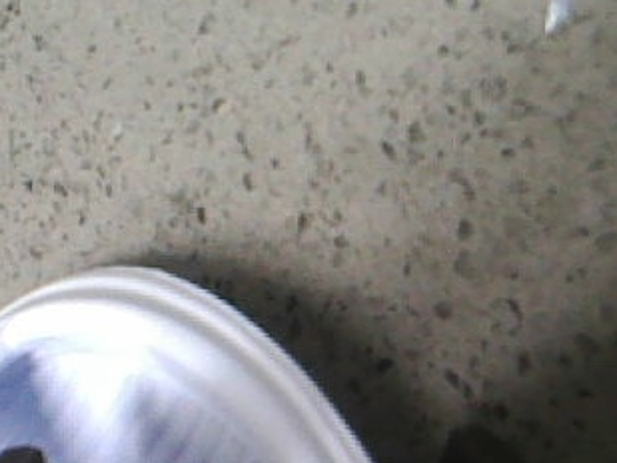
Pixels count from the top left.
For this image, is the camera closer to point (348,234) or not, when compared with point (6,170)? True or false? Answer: true
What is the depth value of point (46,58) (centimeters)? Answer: approximately 18.7 cm
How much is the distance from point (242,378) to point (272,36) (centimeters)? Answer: approximately 5.9 cm
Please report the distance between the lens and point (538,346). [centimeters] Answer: approximately 13.0 cm
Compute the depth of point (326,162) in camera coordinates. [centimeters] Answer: approximately 15.0 cm
